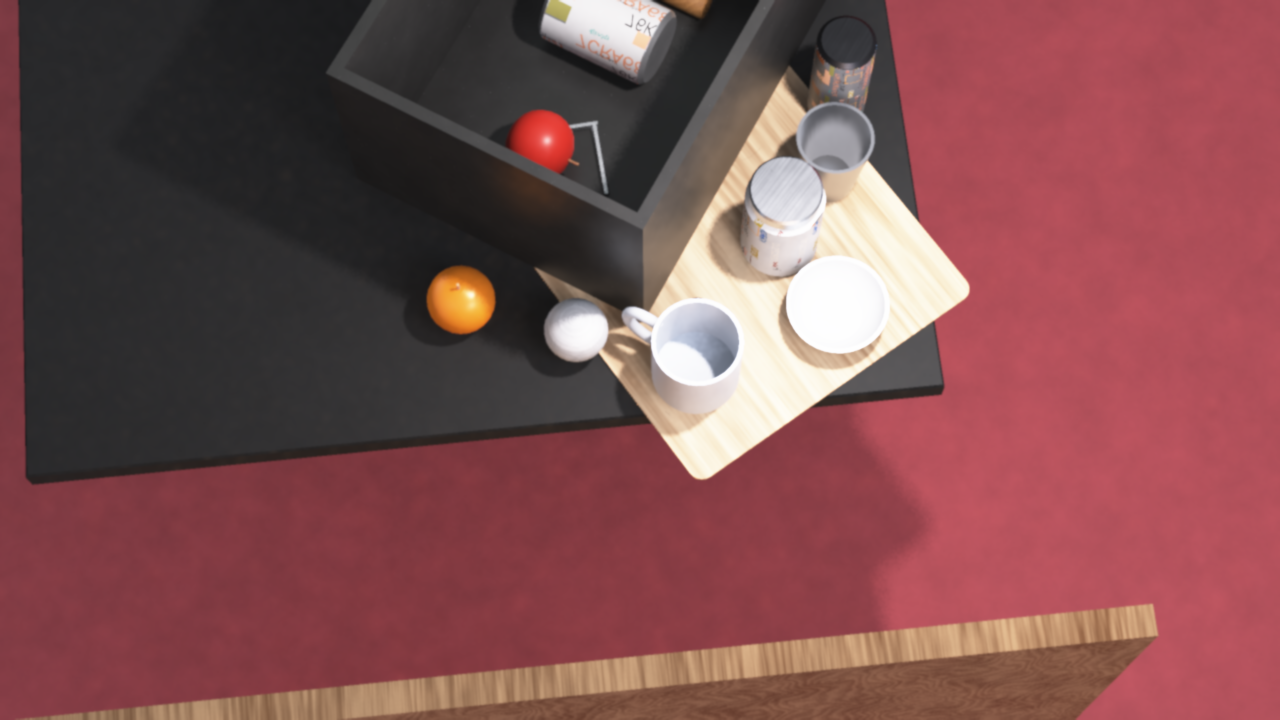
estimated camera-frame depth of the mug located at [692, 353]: 6.8 ft
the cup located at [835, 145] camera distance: 6.9 ft
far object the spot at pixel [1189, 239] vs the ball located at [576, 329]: The spot at pixel [1189, 239]
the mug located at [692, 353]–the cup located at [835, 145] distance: 0.8 ft
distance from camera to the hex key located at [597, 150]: 7.0 ft
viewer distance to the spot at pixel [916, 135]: 9.5 ft
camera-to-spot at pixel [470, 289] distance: 6.7 ft
